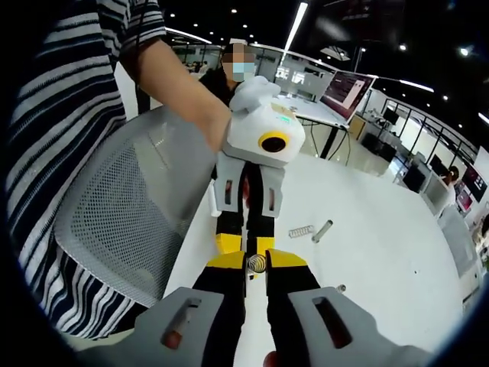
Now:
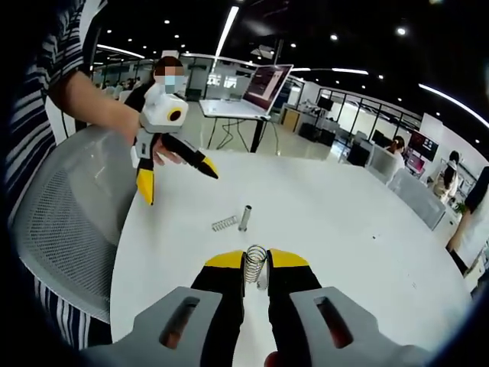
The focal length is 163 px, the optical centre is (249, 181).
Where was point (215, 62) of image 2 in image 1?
[284, 56]
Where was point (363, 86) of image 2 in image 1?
[428, 104]
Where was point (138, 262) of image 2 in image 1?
[208, 257]
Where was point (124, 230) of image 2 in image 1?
[193, 223]
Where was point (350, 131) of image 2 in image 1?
[410, 150]
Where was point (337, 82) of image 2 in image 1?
[403, 95]
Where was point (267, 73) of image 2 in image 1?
[347, 79]
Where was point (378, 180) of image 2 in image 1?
[429, 211]
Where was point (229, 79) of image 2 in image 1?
[297, 75]
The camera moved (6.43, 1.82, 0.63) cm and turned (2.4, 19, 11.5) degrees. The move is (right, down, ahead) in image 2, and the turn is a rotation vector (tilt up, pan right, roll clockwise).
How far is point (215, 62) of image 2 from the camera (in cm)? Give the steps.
Match in image 1: (284, 56)
Lens distortion: too large to triangulate
Depth ≈ 408.2 cm
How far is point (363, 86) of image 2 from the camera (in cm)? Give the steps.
Match in image 1: (428, 104)
Lens distortion: too large to triangulate
Depth ≈ 361.6 cm
